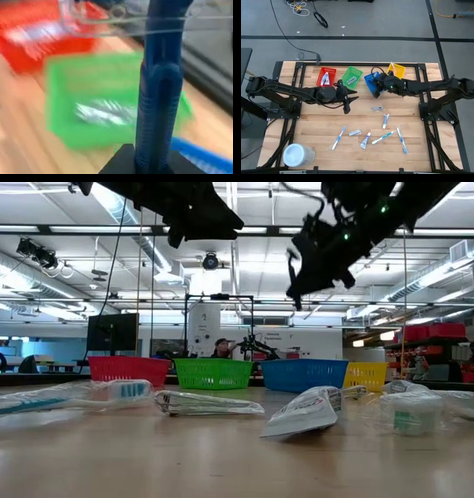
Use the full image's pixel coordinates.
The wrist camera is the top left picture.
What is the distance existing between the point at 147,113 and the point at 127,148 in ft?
0.09

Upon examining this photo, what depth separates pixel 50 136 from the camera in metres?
0.32

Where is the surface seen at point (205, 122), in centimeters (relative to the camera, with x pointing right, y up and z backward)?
(11.6, -4.7, -34.3)

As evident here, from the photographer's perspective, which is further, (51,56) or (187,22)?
(51,56)

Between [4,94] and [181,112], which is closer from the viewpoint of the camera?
[181,112]

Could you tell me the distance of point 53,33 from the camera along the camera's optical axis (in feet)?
1.41

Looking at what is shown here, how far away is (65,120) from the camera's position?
31.9 centimetres

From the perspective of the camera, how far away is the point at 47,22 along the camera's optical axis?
0.46 meters

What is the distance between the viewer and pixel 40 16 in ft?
1.49

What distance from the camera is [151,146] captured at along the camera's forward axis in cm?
8.0

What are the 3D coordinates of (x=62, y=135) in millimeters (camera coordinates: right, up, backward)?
(-56, -51, -276)

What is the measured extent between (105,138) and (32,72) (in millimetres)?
173

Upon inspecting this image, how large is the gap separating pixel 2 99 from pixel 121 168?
12.81 inches

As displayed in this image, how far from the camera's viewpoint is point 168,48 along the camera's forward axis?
6.9 centimetres

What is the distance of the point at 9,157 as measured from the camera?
0.30 meters
